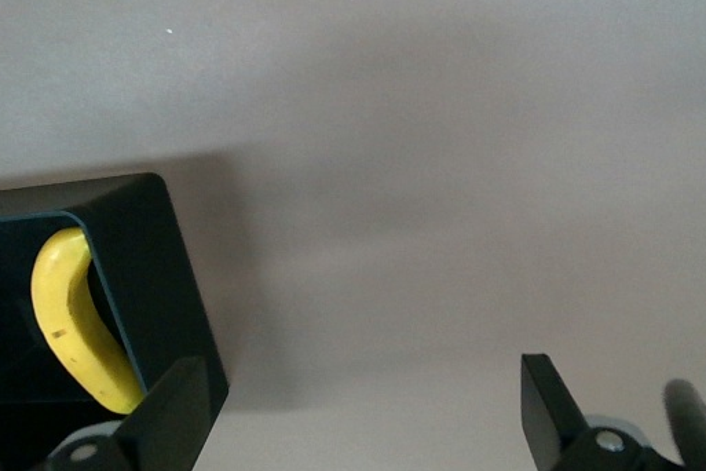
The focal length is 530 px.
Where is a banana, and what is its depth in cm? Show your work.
Pixel: (80, 339)
Opposite edges: (47, 241), (109, 409)
Span in pixels = sqrt((109 - 47)**2 + (409 - 241)**2) = 179 px
Actual span ~ 14.6 cm
Distance from the camera = focal length * actual span / span in pixels = 530 * 14.6 / 179 = 43.2 cm
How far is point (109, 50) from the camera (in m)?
0.39
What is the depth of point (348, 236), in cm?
41.6
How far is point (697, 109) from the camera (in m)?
0.35
